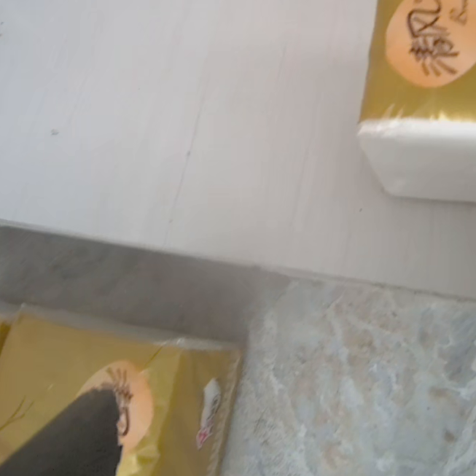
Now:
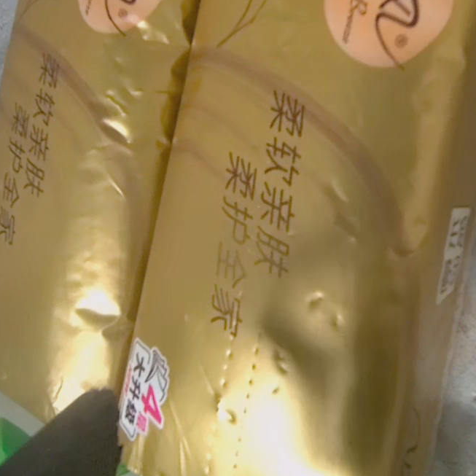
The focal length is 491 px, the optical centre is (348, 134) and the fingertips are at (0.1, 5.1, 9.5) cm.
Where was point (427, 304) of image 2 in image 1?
out of view
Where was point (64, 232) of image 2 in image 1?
out of view
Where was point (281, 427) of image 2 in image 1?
out of view
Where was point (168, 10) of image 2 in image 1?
out of view
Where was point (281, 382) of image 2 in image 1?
out of view
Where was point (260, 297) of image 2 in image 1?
out of view
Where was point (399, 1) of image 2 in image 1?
[117, 418]
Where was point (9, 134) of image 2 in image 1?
out of view
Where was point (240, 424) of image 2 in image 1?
out of view
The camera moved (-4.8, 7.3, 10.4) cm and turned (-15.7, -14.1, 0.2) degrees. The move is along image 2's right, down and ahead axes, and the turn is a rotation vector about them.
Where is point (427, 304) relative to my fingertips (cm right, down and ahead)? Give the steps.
Same point in image 1: out of view, so can't triangulate
Depth by eye ≈ 12.2 cm
Right of the camera ≈ 2.0 cm
Down from the camera ≈ 3.9 cm
From the fingertips = (right, down, depth) - fingertips = (2.0, 3.9, 12.2) - (0.1, 5.1, 9.5) = (1.9, -1.2, 2.7) cm
Between the fingers? no
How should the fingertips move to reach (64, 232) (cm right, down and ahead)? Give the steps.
Same point in image 1: out of view, so can't triangulate
Depth by eye ≈ 15.7 cm
Right of the camera ≈ -9.1 cm
Down from the camera ≈ 2.9 cm
From the fingertips = (right, down, depth) - fingertips = (-9.1, 2.9, 15.7) - (0.1, 5.1, 9.5) = (-9.2, -2.2, 6.2) cm
Between the fingers? no
